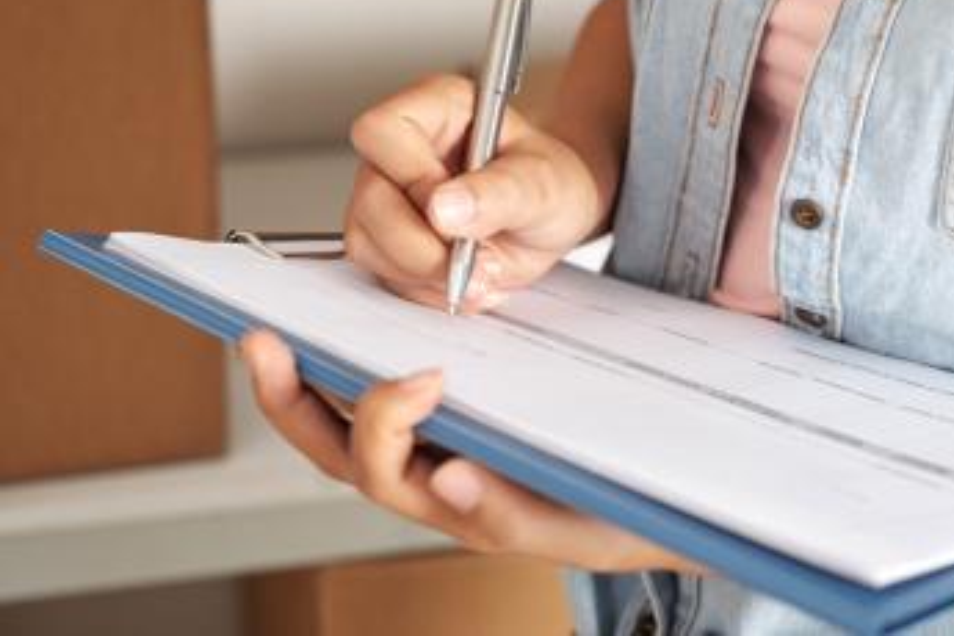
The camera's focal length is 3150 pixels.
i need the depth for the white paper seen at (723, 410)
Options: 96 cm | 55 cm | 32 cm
96 cm
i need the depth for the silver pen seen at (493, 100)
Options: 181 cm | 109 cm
109 cm
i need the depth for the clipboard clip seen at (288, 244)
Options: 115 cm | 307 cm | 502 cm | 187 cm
115 cm
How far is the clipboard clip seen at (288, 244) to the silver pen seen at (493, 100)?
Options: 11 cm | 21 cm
11 cm
